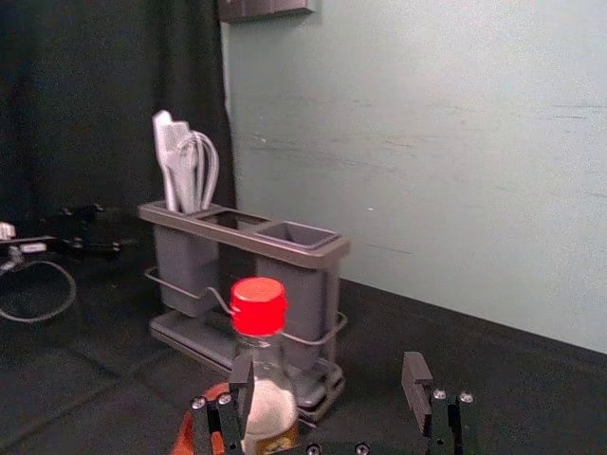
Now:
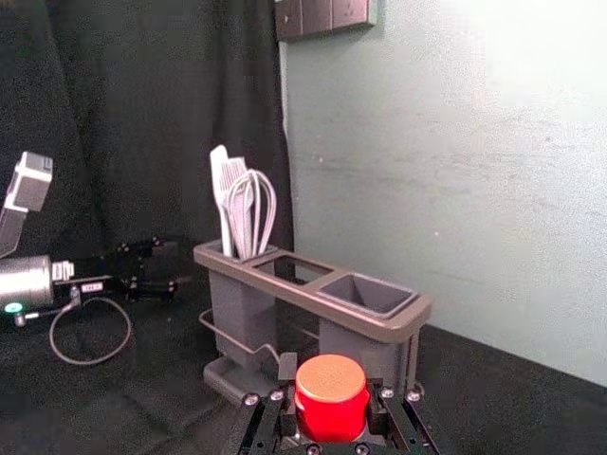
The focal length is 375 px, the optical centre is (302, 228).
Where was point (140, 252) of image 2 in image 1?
[83, 217]
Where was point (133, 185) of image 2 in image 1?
[69, 160]
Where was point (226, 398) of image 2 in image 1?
[174, 348]
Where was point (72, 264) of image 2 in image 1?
[12, 226]
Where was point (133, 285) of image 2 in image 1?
[77, 245]
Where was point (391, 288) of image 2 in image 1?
[317, 231]
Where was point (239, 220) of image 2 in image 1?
[183, 178]
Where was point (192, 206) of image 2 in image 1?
[133, 183]
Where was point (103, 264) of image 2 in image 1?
[45, 226]
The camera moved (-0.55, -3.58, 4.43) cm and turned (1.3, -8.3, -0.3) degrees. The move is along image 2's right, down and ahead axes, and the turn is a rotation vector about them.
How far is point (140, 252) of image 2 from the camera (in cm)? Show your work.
Match in image 1: (83, 217)
Lens distortion: small
Corrected for the turn = (83, 217) rotated by (-1.3, 8.3, 0.3) degrees = (151, 225)
Shift in y = 225 − 252 = -27 px
Pixels from centre = 225 − 228 = -3 px
Depth = (focal length × move down − pixels from centre × move ahead) ÷ shift = (375 × (-3.58) − (-3) × 4.43) ÷ (-27) = (-1342.5 − (-13.29)) ÷ (-27) = -1329.21 ÷ (-27) = 49.2 cm
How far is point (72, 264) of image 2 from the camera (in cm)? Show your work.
Match in image 1: (12, 226)
Lens distortion: small
Corrected for the turn = (12, 226) rotated by (-1.3, 8.3, 0.3) degrees = (91, 233)
Shift in y = 233 − 264 = -31 px
Pixels from centre = 233 − 228 = 5 px
Depth = (focal length × move down − pixels from centre × move ahead) ÷ shift = (375 × (-3.58) − 5 × 4.43) ÷ (-31) = (-1342.5 − 22.15) ÷ (-31) = -1364.65 ÷ (-31) = 44.0 cm
